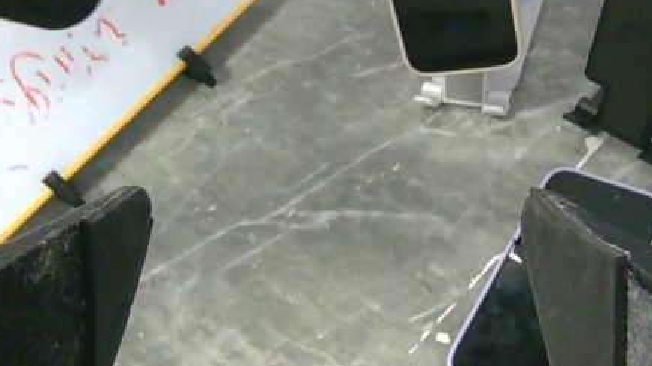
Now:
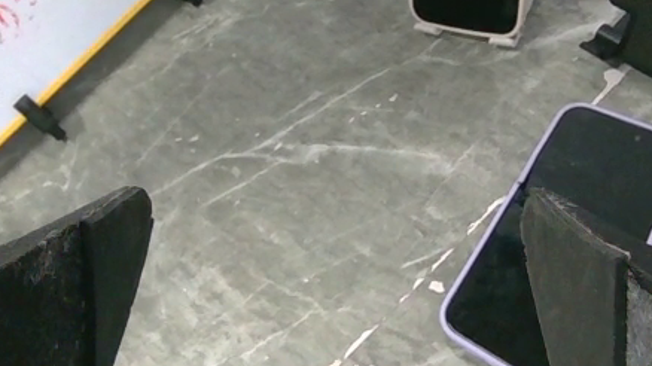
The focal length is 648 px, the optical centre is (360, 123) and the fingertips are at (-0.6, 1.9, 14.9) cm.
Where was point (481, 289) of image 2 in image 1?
[484, 338]
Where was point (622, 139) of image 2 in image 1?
[604, 198]
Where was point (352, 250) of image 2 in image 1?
[362, 307]
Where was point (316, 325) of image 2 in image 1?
out of view
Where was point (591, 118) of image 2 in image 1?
[575, 180]
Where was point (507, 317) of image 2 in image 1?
[508, 363]
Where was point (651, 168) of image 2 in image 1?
[631, 223]
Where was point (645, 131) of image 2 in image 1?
[624, 191]
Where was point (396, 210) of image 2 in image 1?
[403, 269]
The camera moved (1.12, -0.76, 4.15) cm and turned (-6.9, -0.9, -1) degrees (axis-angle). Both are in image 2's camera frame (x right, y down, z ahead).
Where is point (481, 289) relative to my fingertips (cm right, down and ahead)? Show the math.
Same point in image 1: (484, 338)
Lens distortion: small
With the camera's turn undone = (484, 338) rotated by (6.9, 0.9, 1) degrees = (487, 257)
Shift in y = 257 - 289 = -32 px
Pixels from centre = 257 - 123 = 134 px
Depth = (focal length * move down - pixels from centre * move ahead) / shift = (648 * (-0.76) - 134 * 4.15) / (-32) = (-492.48 - 556.1) / (-32) = -1048.58 / (-32) = 32.8 cm
Right of the camera = (x - centre x) * depth / focal length = (481 - 360) * 32.8 / 648 = 6.1 cm
Down from the camera = (y - centre y) * depth / focal length = (289 - 123) * 32.8 / 648 = 8.4 cm
Offset = (right, down, depth) - fingertips = (6.1, 8.4, 32.8) - (-0.6, 1.9, 14.9) = (6.7, 6.5, 17.9) cm
Between the fingers? no
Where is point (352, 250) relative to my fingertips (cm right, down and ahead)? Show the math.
Same point in image 1: (362, 307)
Lens distortion: small
With the camera's turn undone = (362, 307) rotated by (6.9, 0.9, 1) degrees = (370, 225)
Shift in y = 225 - 250 = -25 px
Pixels from centre = 225 - 123 = 102 px
Depth = (focal length * move down - pixels from centre * move ahead) / shift = (648 * (-0.76) - 102 * 4.15) / (-25) = (-492.48 - 423.3) / (-25) = -915.78 / (-25) = 36.6 cm
Right of the camera = (x - centre x) * depth / focal length = (352 - 360) * 36.6 / 648 = -0.5 cm
Down from the camera = (y - centre y) * depth / focal length = (250 - 123) * 36.6 / 648 = 7.2 cm
Offset = (right, down, depth) - fingertips = (-0.5, 7.2, 36.6) - (-0.6, 1.9, 14.9) = (0.1, 5.3, 21.7) cm
Between the fingers? no
